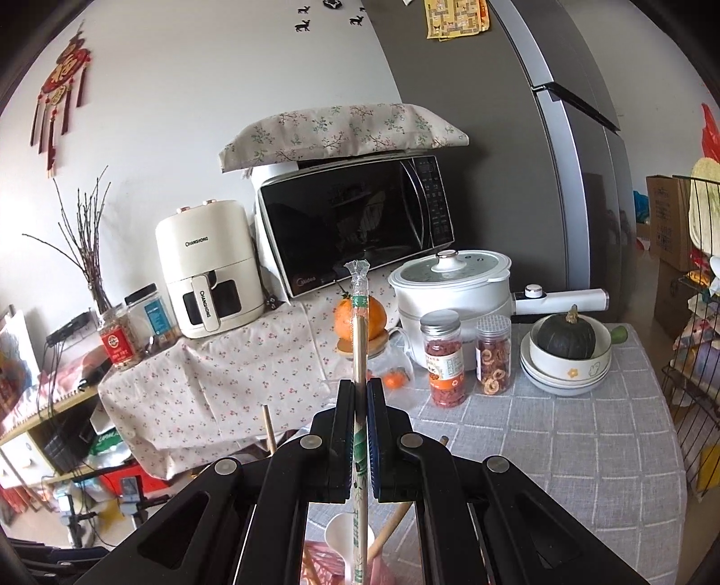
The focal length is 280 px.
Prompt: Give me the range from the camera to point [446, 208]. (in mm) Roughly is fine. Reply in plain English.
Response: The estimated depth of point [446, 208] from the camera is 654 millimeters.

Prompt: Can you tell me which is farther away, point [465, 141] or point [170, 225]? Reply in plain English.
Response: When point [465, 141] and point [170, 225] are compared by camera distance, the farther is point [465, 141].

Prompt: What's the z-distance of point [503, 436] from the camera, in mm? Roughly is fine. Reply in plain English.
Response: From where the picture was taken, point [503, 436] is about 318 millimeters away.

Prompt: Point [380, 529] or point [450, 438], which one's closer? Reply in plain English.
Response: For point [450, 438] versus point [380, 529], closer to the camera is point [380, 529].

